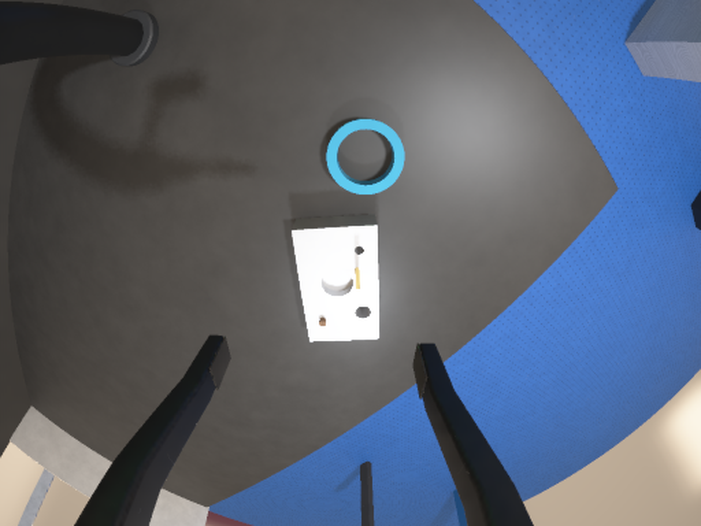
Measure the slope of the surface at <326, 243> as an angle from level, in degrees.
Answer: 0
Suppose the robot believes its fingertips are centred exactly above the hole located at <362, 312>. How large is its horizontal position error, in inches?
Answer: 8
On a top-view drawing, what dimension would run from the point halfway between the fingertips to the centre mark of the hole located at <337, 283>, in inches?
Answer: 6
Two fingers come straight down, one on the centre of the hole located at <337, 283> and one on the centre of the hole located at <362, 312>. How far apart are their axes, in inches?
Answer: 3
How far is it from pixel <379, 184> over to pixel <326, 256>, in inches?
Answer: 5
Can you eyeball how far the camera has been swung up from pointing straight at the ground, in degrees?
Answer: 28
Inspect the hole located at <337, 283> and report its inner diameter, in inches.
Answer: 2
